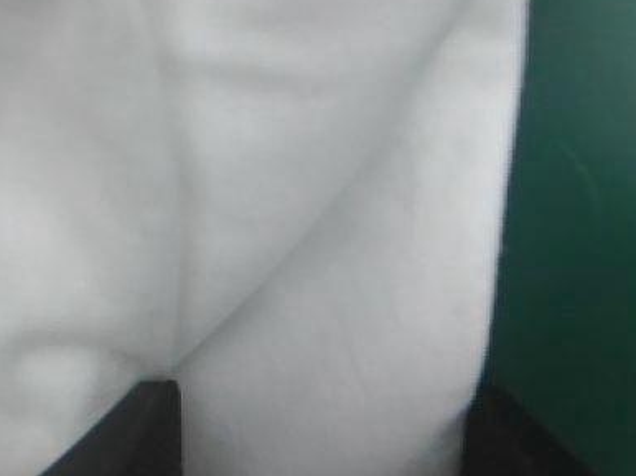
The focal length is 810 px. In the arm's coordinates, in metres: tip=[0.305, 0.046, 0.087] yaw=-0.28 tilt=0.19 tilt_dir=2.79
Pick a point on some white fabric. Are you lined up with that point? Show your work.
White fabric: at (126, 127)
Where the gripper would land: (319, 442)
Gap right in the picture ~ -0.028 m
Gap up in the picture ~ 0.046 m
Picture right, in the arm's axes = (cos(yaw), sin(yaw)) = (cos(-0.28), sin(-0.28)) = (0.961, -0.276)
Picture up, in the arm's axes = (-sin(yaw), cos(yaw)) = (0.276, 0.961)
Move = gap right * picture right + gap up * picture up = -0.028 * (0.961, -0.276) + 0.046 * (0.276, 0.961) = (-0.014, 0.052) m
Goal = tip + move = (0.305, 0.046) + (-0.014, 0.052) = (0.291, 0.098) m
Length of the move = sqrt((-0.014)**2 + 0.052**2) = 0.054 m
Lined up (within 0.02 m)? 0.054 >= 0.02, so no
